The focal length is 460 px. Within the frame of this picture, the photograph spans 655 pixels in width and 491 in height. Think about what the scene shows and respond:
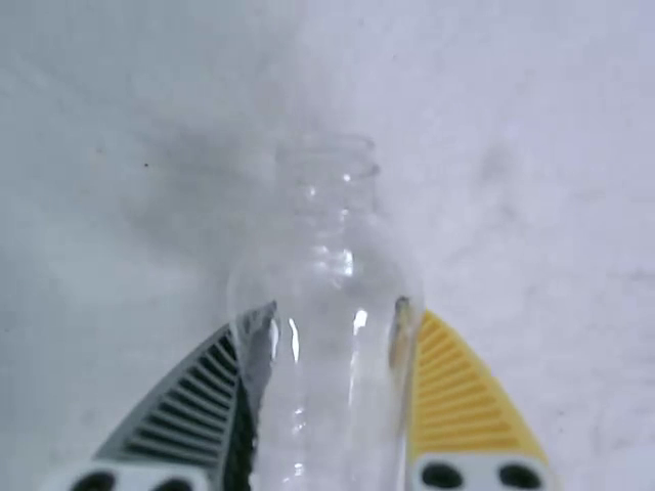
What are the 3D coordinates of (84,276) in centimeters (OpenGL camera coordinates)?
(-6.8, -0.8, -12.9)

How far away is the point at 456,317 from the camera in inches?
5.27

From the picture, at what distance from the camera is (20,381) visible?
138 mm

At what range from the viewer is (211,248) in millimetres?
127

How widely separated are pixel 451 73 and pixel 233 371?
0.094 meters

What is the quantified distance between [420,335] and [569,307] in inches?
1.73

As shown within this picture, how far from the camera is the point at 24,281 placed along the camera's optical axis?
0.129m

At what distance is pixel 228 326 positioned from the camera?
5.34 inches

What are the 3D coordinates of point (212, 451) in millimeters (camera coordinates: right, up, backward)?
(-24, -42, -96)

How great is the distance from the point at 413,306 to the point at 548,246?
4.0cm

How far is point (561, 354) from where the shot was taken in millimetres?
138

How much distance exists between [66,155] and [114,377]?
0.065 m

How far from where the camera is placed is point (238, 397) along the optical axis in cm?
11.2

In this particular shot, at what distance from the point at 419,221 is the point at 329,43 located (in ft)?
0.167

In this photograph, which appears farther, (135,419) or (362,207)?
(362,207)

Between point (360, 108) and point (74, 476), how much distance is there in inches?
3.93

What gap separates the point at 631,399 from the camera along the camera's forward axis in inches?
5.63

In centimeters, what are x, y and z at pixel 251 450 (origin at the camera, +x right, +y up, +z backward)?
(-1.8, -4.8, -10.9)

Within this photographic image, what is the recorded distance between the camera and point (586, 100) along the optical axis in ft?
0.387
